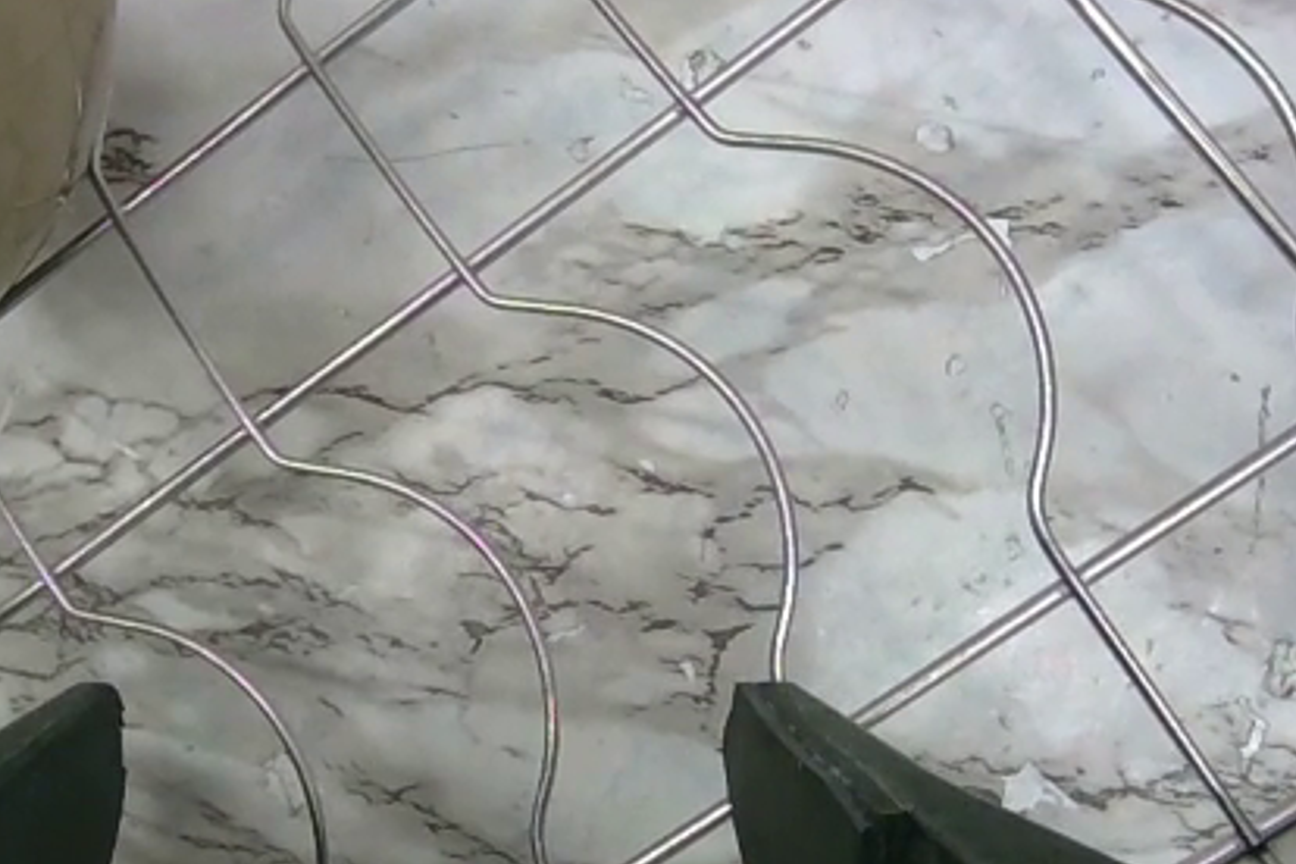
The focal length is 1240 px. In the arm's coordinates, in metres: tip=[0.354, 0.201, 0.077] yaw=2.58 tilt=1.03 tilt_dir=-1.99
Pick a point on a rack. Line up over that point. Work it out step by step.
Rack: pixel (70, 577)
Spot straight below the gripper: (522, 708)
Gap right in the image ≈ -0.086 m
Gap up in the image ≈ 0.025 m
Image right, in the arm's axes = (cos(yaw), sin(yaw)) = (cos(2.58), sin(2.58)) = (-0.846, 0.533)
Image up, in the arm's axes = (-sin(yaw), cos(yaw)) = (-0.533, -0.846)
Move = gap right × image right + gap up × image up = -0.086 × (-0.846, 0.533) + 0.025 × (-0.533, -0.846) = (0.059, -0.067) m
New position = tip + move = (0.354, 0.201) + (0.059, -0.067) = (0.413, 0.134) m
Length of the move = √(0.059² + (-0.067)²) = 0.089 m
Lined up already (within 0.02 m)? 0.089 ≥ 0.02, so no
